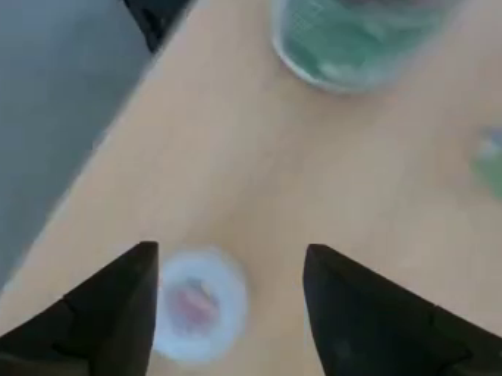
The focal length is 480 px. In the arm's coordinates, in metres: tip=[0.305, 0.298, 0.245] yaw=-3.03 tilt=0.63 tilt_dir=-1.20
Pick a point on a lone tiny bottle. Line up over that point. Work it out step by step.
Lone tiny bottle: pixel (197, 304)
Going straight down, the gripper lands at: (256, 286)
Error right in the image ≈ -0.024 m
Error up in the image ≈ -0.007 m
Image right, in the arm's axes = (cos(yaw), sin(yaw)) = (cos(-3.03), sin(-3.03)) = (-0.994, -0.111)
Image up, in the arm's axes = (-sin(yaw), cos(yaw)) = (0.111, -0.994)
Move = error right · image right + error up · image up = -0.024 · (-0.994, -0.111) + (-0.007) · (0.111, -0.994) = (0.023, 0.010) m
Target = tip + move = (0.305, 0.298) + (0.023, 0.010) = (0.328, 0.308) m
Distance to move = √(0.023² + 0.010²) = 0.025 m
Lined up already (within 0.02 m)? 0.025 ≥ 0.02, so no
